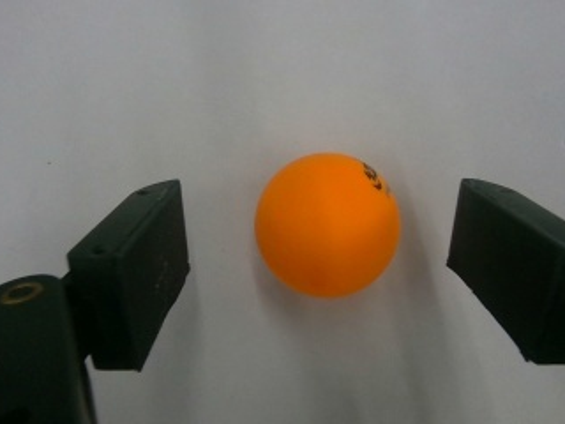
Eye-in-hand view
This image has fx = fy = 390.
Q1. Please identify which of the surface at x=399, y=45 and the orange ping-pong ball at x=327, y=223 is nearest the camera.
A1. The orange ping-pong ball at x=327, y=223

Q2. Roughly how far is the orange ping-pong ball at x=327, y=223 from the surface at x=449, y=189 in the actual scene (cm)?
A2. 5.7 cm

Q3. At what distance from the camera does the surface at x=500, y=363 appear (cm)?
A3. 11.6 cm

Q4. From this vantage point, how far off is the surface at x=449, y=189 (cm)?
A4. 12.6 cm

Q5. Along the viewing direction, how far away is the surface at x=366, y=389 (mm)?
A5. 119 mm

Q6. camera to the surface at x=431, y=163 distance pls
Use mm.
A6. 128 mm

